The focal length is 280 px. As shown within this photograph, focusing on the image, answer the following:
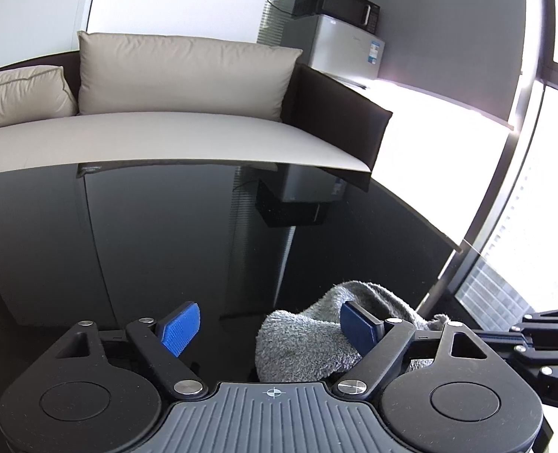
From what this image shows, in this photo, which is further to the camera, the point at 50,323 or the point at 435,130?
the point at 435,130

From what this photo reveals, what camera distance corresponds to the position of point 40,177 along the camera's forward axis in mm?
315

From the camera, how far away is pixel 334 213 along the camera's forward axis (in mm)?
381

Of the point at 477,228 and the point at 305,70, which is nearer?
the point at 477,228

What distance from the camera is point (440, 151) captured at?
3.916 feet

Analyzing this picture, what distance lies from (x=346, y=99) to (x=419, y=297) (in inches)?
35.65

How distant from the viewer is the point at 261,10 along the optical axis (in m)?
1.15

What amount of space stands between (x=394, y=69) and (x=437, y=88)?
0.34 m

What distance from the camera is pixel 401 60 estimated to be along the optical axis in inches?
50.31

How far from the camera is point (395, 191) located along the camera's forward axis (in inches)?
21.04

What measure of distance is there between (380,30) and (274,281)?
183.2 centimetres

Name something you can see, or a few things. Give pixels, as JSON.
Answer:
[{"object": "grey towel", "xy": [314, 344]}, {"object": "black glass desk", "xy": [172, 240]}]

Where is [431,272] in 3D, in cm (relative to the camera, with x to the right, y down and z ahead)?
(19.0, 5.5, 30.5)

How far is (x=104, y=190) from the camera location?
31.6 cm

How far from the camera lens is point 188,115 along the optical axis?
935 millimetres

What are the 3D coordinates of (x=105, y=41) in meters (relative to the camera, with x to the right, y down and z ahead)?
(-0.678, -0.751, 0.758)

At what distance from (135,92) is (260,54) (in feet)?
1.78

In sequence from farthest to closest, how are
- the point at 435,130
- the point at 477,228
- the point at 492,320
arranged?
the point at 435,130 > the point at 477,228 > the point at 492,320
